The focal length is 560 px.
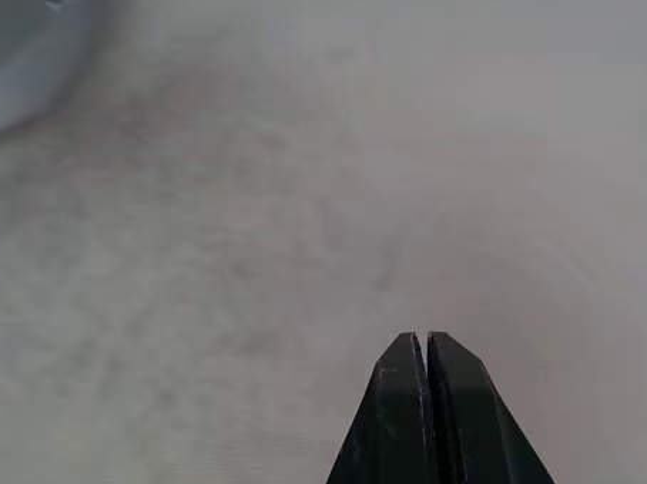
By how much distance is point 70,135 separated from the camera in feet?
0.604

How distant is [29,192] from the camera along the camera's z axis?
175mm

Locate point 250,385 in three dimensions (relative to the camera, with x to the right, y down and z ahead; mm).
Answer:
(-20, 40, 155)

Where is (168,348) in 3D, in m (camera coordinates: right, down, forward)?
(-0.043, 0.030, 0.158)

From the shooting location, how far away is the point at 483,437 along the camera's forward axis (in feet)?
0.224

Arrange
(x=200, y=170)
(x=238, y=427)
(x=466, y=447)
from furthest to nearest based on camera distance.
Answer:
(x=200, y=170) > (x=238, y=427) > (x=466, y=447)

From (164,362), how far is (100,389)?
1.7 cm

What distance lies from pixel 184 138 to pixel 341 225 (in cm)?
5.9

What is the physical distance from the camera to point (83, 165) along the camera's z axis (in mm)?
181

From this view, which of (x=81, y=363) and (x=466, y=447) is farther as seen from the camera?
(x=81, y=363)

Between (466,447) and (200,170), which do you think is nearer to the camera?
(466,447)

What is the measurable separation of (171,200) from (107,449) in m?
0.076

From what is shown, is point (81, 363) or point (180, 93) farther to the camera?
point (180, 93)

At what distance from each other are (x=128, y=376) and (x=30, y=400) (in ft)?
0.080

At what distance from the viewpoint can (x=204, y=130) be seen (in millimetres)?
191

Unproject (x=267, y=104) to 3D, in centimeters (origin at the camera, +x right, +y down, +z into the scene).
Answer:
(-1.9, -4.7, 19.7)

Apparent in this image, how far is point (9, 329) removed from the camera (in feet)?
0.517

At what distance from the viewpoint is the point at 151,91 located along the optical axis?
0.634 feet

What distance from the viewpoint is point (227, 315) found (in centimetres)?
16.5

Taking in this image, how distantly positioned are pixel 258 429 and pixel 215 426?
0.011m

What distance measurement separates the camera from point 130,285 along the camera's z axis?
0.547 ft

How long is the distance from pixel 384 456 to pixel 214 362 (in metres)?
0.097

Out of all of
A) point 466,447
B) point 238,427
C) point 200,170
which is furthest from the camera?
point 200,170
